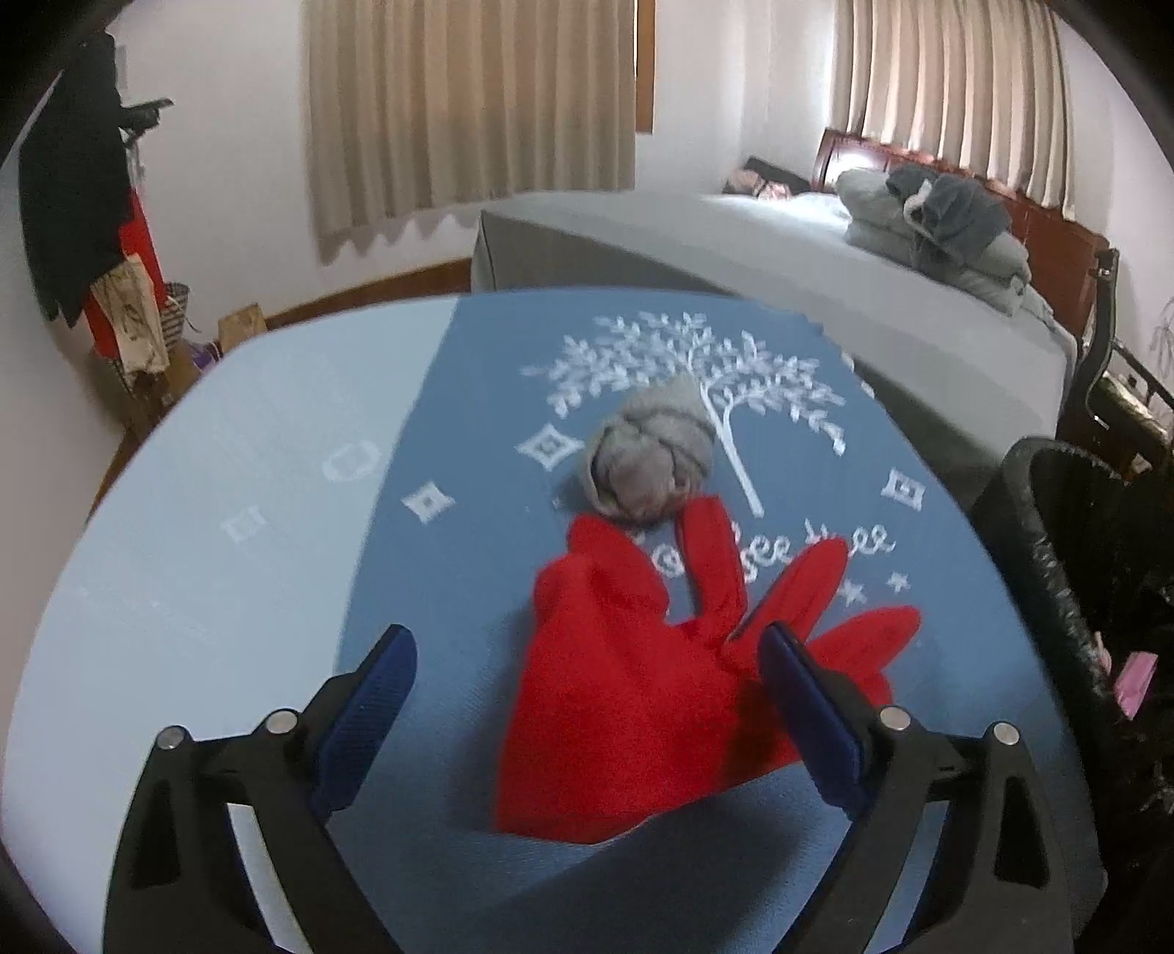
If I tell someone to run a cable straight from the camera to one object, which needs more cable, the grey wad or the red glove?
the grey wad
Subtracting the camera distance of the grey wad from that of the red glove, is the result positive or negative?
negative
